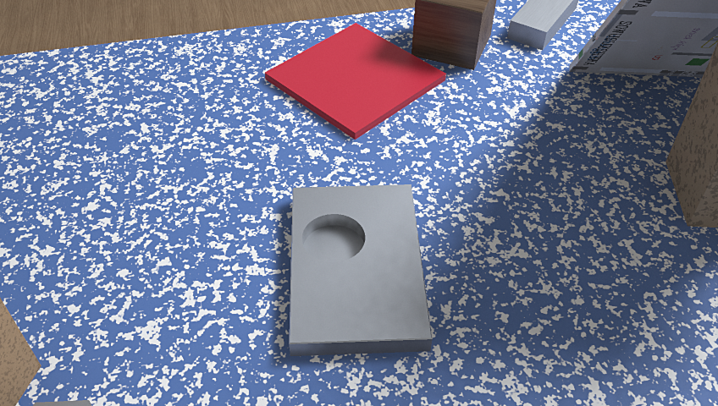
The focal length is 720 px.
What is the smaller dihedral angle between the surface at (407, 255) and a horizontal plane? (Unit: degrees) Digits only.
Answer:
0
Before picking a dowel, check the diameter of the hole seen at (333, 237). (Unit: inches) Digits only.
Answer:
1.3
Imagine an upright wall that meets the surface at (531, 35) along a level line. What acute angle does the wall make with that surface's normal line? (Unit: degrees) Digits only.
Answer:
90
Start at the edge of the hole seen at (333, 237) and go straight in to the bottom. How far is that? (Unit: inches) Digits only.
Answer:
0.4
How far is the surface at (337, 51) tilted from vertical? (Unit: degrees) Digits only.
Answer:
90
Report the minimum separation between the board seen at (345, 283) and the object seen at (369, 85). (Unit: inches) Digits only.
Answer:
2.0
